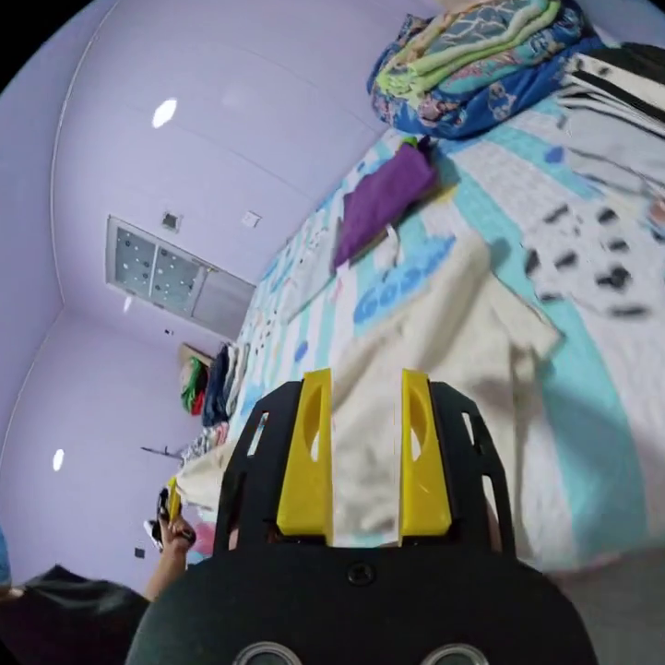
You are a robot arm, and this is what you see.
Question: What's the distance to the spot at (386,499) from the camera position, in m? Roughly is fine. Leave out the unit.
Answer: 0.20

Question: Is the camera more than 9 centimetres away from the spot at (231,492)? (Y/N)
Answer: N.

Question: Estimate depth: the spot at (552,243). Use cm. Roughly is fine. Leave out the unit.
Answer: 20

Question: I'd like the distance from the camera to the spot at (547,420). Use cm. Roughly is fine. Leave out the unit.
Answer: 13

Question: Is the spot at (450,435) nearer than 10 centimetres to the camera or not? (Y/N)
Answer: Y.

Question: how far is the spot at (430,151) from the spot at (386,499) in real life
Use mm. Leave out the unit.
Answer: 719

